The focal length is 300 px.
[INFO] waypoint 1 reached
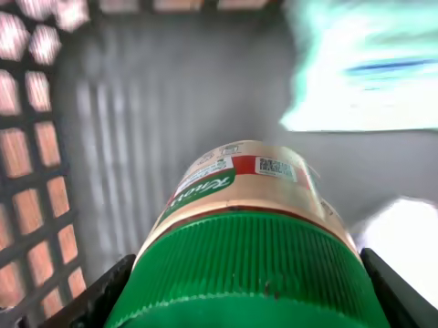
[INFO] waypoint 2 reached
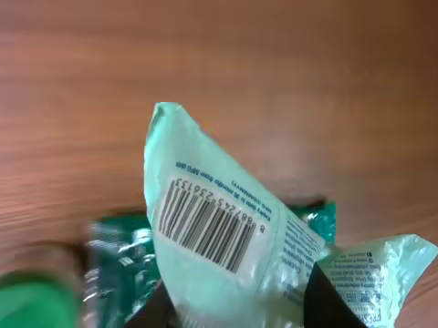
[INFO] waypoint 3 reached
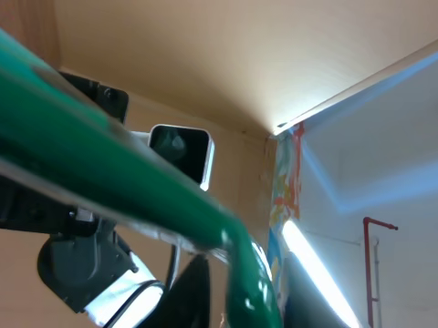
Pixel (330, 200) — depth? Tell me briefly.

About 280.4cm.

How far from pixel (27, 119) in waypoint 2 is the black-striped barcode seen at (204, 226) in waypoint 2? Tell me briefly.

They're about 25.6cm apart.

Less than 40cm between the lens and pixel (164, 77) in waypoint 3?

no

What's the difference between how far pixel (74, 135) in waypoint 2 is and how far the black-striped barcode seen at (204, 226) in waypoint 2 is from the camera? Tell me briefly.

Around 20.8cm deeper.

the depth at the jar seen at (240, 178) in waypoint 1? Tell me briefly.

About 8.2cm.

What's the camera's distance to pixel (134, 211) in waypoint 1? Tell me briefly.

Its depth is about 22.6cm.

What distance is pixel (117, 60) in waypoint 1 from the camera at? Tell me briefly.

About 19.7cm from the camera.

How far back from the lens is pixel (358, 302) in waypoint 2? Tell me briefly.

That's 8.5cm.

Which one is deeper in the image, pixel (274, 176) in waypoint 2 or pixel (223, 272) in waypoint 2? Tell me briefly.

I think pixel (274, 176) in waypoint 2.

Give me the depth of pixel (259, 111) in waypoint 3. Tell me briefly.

Estimated at 97.2cm.

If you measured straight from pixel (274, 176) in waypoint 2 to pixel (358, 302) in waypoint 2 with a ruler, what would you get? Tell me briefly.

Around 27.9cm.

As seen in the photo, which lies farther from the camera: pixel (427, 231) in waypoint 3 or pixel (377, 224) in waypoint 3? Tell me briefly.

Pixel (377, 224) in waypoint 3 sits farther back.

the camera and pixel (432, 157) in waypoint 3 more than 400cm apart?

no

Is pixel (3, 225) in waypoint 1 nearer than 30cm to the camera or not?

yes

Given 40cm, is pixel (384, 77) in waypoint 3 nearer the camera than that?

no

